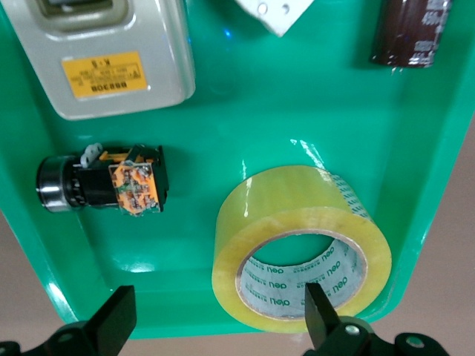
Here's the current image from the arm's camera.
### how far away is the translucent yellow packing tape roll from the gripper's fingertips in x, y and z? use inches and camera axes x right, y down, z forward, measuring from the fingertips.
1.4, -2.0, -0.2

